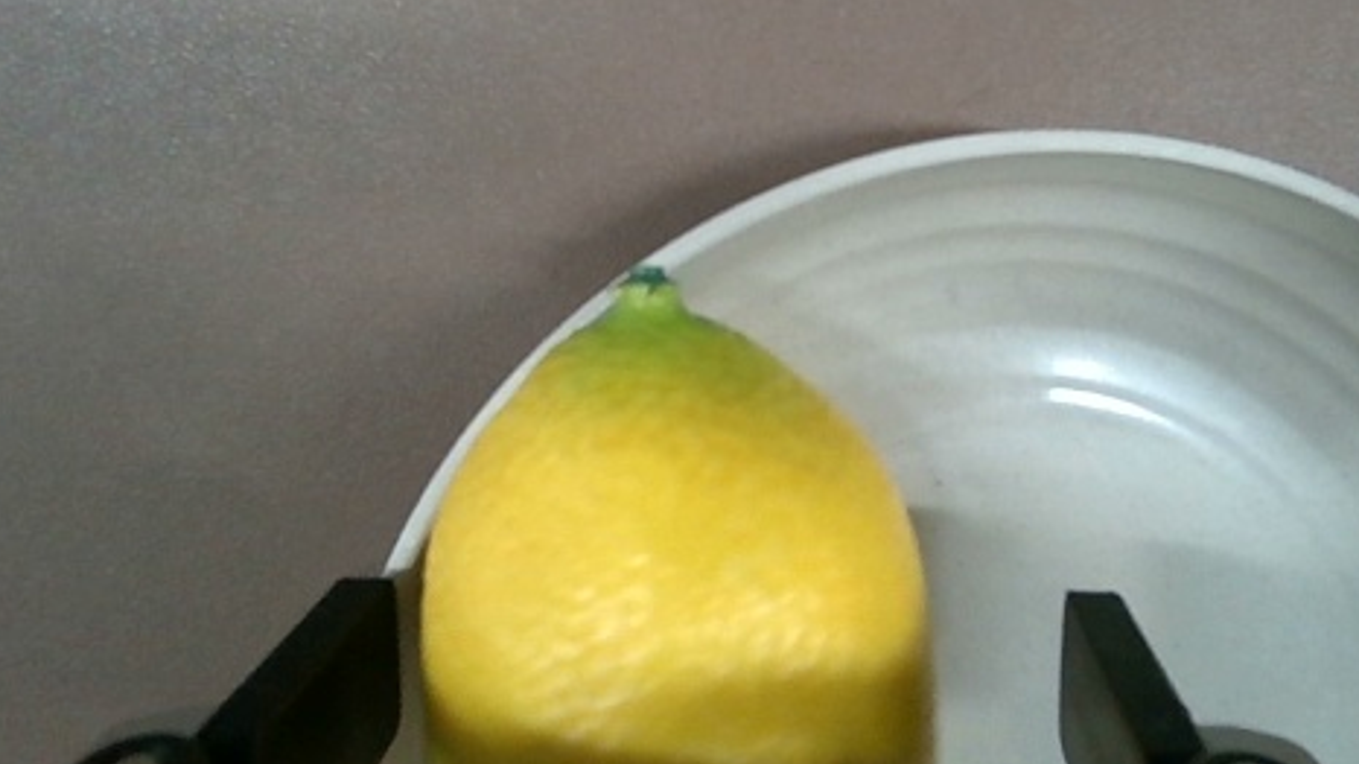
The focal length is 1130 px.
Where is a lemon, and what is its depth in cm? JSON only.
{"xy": [680, 625], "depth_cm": 11.0}
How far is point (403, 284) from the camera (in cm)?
17.2
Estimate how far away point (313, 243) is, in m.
0.171
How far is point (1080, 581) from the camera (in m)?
0.172
